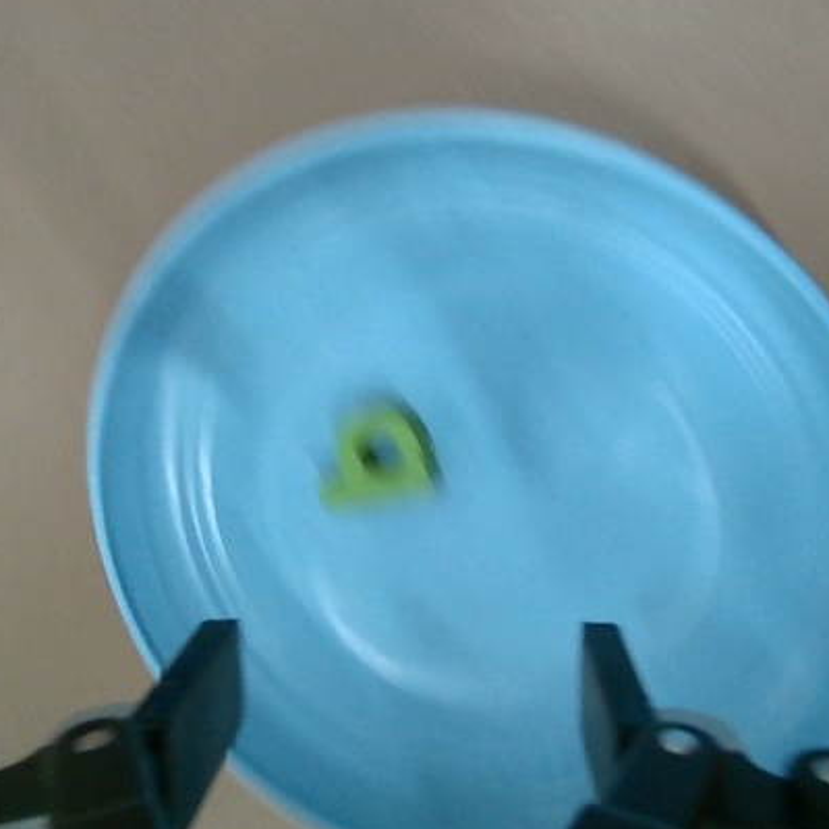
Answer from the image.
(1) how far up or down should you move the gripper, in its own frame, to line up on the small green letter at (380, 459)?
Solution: 3.9 cm up
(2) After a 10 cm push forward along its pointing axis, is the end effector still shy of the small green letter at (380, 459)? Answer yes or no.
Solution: no
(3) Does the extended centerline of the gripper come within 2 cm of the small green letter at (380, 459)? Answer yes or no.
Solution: no
